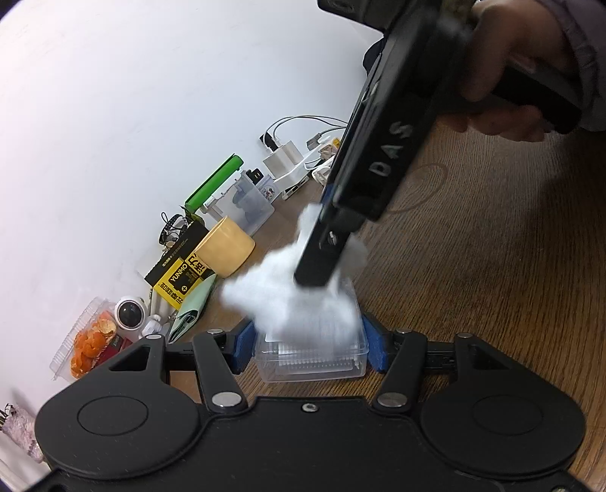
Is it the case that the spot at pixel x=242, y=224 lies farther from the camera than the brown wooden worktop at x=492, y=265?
yes
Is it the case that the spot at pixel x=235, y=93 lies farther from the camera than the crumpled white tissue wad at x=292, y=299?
yes
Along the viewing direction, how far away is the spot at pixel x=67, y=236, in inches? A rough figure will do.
The spot at pixel x=67, y=236 sits about 21 in away.
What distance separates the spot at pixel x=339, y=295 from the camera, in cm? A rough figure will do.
I'd say 15 cm.
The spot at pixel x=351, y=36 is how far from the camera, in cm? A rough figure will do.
99 cm from the camera.
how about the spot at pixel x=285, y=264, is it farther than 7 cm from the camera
yes
